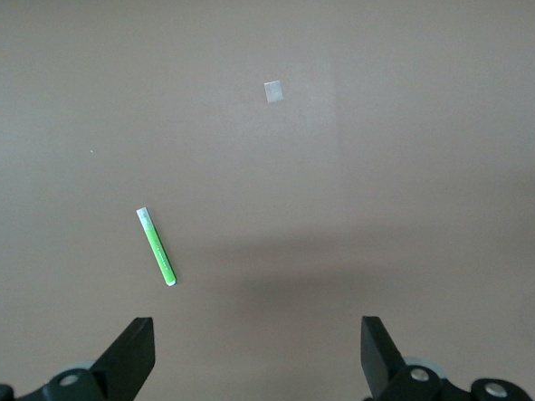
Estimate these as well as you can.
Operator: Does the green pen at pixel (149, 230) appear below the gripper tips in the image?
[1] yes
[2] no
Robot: [2] no
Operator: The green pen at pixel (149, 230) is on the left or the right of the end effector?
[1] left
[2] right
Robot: [1] left
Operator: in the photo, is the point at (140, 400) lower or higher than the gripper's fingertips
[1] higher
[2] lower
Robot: [2] lower
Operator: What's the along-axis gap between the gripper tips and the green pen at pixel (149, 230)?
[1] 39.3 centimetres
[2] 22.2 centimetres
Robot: [1] 39.3 centimetres
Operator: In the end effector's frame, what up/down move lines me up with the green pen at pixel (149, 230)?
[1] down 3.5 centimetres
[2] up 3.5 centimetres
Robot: [1] down 3.5 centimetres
